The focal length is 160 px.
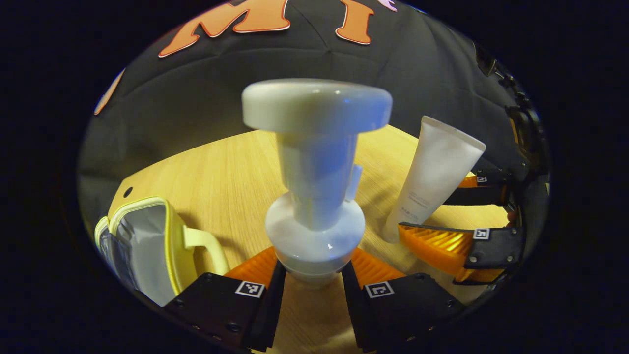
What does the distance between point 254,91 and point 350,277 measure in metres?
0.12

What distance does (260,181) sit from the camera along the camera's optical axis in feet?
0.93

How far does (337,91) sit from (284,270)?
0.12 m

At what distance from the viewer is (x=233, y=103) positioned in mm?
362

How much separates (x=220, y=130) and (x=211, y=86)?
0.591 feet

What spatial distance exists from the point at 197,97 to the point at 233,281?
516mm

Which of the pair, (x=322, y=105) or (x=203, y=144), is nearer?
(x=322, y=105)

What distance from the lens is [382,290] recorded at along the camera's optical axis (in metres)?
0.06

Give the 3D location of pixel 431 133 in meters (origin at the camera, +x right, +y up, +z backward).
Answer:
(0.091, 0.040, -0.092)

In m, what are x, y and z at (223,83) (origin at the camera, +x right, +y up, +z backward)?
(-0.244, 0.294, -0.296)

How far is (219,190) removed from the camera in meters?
0.27

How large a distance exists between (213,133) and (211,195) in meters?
0.30

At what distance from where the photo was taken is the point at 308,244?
0.07 metres

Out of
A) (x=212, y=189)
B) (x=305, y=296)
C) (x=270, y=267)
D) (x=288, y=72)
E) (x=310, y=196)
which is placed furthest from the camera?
(x=288, y=72)

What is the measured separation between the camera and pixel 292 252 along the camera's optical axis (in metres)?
0.07

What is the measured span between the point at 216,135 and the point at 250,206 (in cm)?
37.4

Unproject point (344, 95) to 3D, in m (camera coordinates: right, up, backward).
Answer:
(0.008, 0.024, -0.034)

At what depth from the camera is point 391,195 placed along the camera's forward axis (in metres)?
0.26

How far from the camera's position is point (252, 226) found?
0.20m

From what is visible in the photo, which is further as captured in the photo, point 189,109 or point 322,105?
point 189,109

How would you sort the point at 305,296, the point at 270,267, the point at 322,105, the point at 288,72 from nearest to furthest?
the point at 322,105, the point at 270,267, the point at 305,296, the point at 288,72

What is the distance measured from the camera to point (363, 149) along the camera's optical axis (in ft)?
1.31

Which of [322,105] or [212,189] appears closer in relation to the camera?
[322,105]
